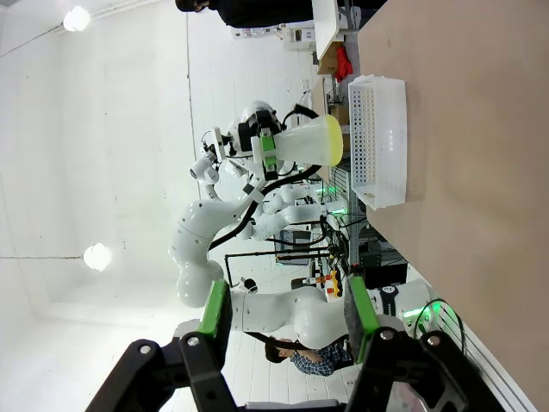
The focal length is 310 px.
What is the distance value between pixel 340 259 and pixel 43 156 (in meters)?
4.814

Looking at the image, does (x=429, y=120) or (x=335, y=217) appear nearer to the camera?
(x=429, y=120)

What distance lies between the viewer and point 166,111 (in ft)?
13.942

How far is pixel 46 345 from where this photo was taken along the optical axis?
3.269m

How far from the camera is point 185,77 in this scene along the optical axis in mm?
4164

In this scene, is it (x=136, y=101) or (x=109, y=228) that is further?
(x=109, y=228)

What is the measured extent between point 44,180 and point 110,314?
2.427m

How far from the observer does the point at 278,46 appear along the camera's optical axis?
4191 millimetres

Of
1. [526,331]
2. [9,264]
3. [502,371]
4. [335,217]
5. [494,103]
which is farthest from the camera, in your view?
[9,264]

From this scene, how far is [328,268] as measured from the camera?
2.387 m

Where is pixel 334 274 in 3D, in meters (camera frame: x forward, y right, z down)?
(1.977, 0.392, 0.444)

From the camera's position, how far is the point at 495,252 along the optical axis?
0.344 m

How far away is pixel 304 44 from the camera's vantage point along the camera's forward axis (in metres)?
4.077

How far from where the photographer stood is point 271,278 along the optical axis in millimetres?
4310

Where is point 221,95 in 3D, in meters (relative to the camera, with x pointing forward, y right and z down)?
(4.276, -0.767, -1.592)

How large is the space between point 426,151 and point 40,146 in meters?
5.451

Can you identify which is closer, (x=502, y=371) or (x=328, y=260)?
(x=502, y=371)

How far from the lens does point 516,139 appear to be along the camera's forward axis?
0.286m

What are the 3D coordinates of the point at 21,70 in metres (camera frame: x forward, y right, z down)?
(3.605, -4.212, -2.279)

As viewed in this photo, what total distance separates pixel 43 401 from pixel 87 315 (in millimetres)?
1663

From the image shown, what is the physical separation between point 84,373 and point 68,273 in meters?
2.214

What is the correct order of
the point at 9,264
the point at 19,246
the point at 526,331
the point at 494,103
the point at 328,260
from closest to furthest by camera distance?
1. the point at 526,331
2. the point at 494,103
3. the point at 328,260
4. the point at 9,264
5. the point at 19,246

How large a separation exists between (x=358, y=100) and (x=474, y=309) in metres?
0.576
